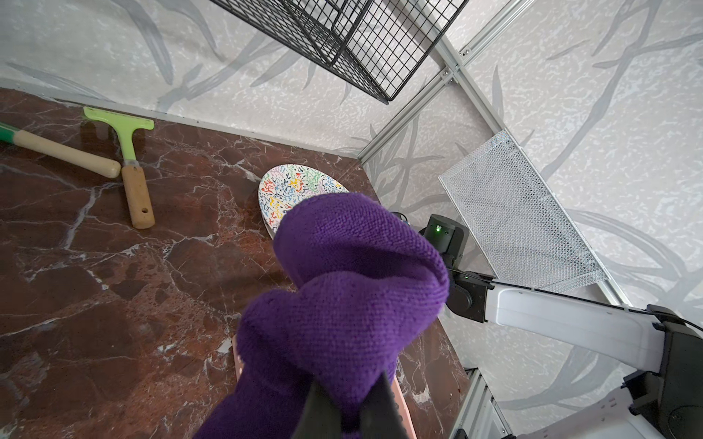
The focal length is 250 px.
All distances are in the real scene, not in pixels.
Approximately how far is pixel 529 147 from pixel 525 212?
6.04 inches

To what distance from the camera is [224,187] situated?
1.448 feet

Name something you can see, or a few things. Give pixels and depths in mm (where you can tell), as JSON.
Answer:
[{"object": "purple cloth", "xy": [342, 285]}, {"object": "plate", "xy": [293, 186], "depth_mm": 524}]

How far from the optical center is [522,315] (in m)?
0.354

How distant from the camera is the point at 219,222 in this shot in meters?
0.404

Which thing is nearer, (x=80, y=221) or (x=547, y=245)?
(x=80, y=221)

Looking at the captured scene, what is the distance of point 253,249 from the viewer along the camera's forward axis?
1.389 feet

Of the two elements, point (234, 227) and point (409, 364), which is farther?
point (409, 364)

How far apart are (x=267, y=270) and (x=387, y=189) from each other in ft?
1.837

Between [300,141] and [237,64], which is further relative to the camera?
[300,141]

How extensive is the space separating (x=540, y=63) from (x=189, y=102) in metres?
0.789

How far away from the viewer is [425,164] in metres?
0.787

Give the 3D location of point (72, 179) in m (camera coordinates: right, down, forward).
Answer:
(-0.339, -0.044, 0.299)

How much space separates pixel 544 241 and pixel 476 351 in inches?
13.83

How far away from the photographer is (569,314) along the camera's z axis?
1.040 feet

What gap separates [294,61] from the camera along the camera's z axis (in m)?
0.492

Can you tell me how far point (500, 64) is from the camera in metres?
0.643

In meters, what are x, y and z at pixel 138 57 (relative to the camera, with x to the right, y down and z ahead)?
(-0.316, -0.225, 0.366)
